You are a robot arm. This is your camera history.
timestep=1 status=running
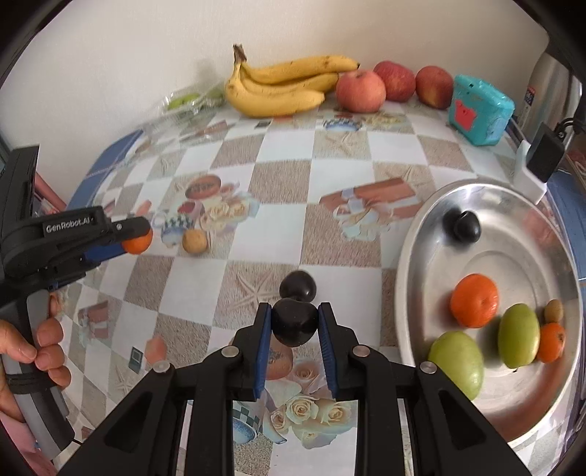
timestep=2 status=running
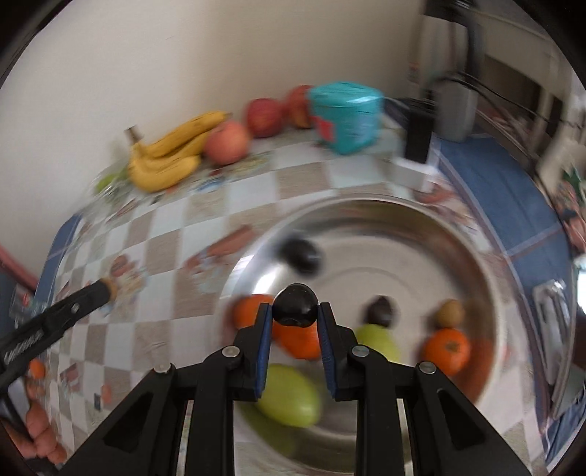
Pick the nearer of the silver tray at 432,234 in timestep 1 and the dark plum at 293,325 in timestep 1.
The dark plum is closer.
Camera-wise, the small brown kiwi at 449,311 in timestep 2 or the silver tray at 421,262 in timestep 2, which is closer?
The nearer one is the small brown kiwi.
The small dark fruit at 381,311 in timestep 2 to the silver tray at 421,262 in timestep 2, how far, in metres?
~0.069 m
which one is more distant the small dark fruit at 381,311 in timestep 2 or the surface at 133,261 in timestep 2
The surface at 133,261 in timestep 2 is the more distant one.
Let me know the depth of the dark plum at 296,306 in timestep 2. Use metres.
Somewhere near 0.115 m.
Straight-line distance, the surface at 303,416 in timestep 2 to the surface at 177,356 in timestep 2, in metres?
Looks like 0.139 m.
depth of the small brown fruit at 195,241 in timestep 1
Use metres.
About 0.194 m from the camera.
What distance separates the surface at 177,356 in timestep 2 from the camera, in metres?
Somewhere near 0.186 m.
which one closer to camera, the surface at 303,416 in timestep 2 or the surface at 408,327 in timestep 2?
The surface at 303,416 in timestep 2, by the look of it.
